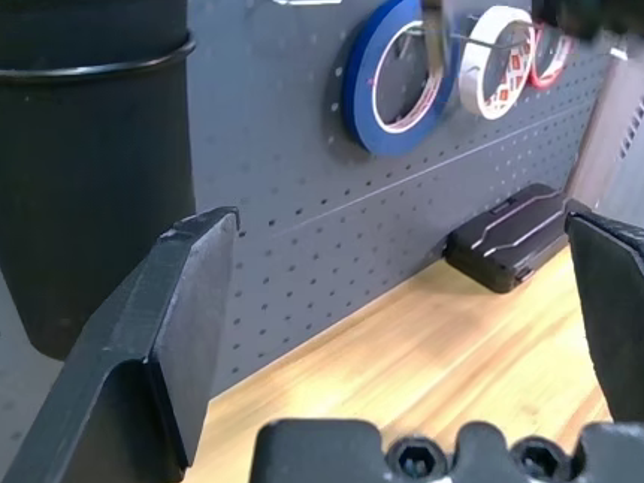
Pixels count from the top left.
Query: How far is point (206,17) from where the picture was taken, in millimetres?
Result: 290 mm
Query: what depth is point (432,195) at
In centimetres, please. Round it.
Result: 54 cm
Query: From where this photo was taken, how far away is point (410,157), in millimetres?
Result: 482 mm
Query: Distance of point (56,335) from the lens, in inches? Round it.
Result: 8 in
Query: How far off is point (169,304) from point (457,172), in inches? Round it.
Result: 19 in
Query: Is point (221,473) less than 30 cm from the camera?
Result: no
